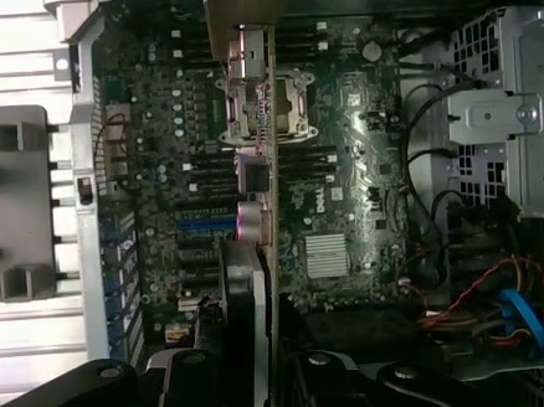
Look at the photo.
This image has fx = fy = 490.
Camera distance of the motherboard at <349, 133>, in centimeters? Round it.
52cm from the camera.
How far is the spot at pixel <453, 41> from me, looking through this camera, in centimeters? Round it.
53cm.
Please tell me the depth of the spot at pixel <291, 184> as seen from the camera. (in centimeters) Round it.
I'd estimate 52cm.
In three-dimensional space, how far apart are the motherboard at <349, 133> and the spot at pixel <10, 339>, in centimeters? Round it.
It comes to 43cm.
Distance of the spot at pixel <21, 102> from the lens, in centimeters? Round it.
49cm.
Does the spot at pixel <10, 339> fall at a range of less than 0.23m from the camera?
Nope.
